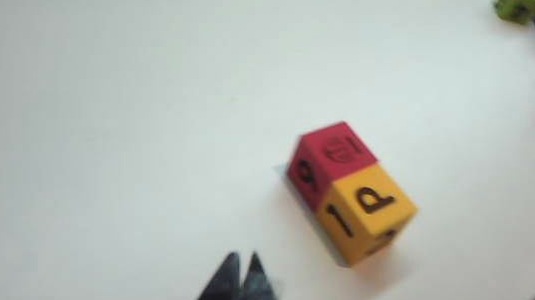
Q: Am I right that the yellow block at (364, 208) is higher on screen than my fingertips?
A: Yes.
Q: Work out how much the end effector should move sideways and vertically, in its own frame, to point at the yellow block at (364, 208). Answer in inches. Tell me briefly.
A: Go 2.6 inches to the right and 6.6 inches down.
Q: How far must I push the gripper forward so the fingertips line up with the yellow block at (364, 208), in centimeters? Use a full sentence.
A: Counting only the direction the gripper points, the yellow block at (364, 208) is ahead of the jaw tips by 19.4 centimeters.
